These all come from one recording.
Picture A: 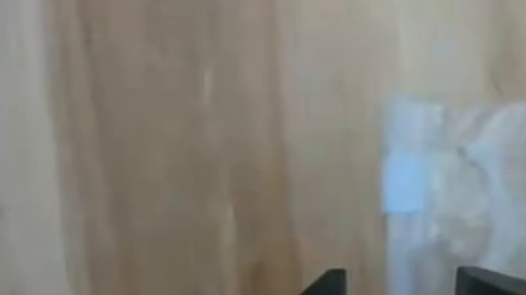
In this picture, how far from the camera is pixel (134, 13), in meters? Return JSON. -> {"answer_m": 0.129}
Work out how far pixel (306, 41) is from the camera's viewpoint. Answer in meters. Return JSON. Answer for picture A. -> {"answer_m": 0.127}
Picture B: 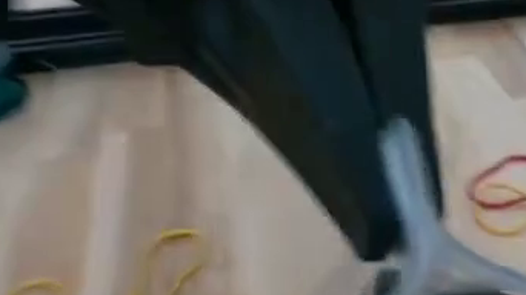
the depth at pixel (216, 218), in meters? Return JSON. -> {"answer_m": 0.312}
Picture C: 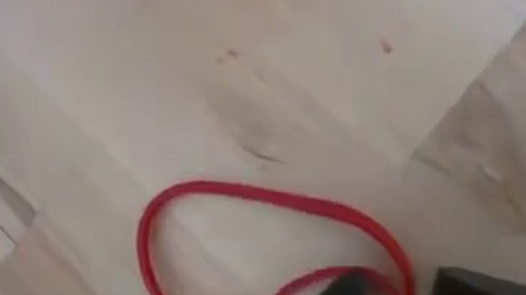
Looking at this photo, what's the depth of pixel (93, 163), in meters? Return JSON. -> {"answer_m": 0.104}
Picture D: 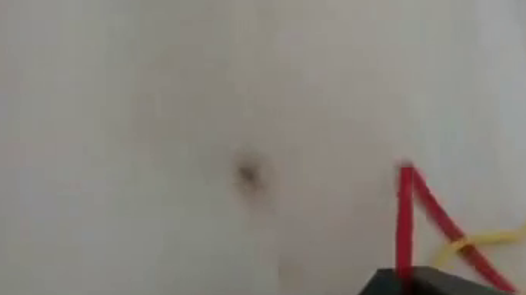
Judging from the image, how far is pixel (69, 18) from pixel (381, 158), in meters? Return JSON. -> {"answer_m": 0.087}
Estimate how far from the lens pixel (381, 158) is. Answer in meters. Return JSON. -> {"answer_m": 0.134}
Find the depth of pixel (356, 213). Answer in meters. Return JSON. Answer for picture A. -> {"answer_m": 0.122}
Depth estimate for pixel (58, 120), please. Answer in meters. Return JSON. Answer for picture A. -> {"answer_m": 0.126}
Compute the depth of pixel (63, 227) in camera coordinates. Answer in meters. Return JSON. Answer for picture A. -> {"answer_m": 0.123}
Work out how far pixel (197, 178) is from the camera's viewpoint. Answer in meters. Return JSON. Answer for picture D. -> {"answer_m": 0.126}
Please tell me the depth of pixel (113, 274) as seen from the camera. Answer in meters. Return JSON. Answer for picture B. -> {"answer_m": 0.289}
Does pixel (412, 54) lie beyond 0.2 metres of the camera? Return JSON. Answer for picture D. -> {"answer": false}
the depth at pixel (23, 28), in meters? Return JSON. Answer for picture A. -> {"answer_m": 0.129}
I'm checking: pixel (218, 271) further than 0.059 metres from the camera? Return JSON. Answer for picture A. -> {"answer": true}
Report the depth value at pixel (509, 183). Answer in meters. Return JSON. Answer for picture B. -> {"answer_m": 0.306}
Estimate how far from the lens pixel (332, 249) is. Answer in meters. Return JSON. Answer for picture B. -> {"answer_m": 0.283}
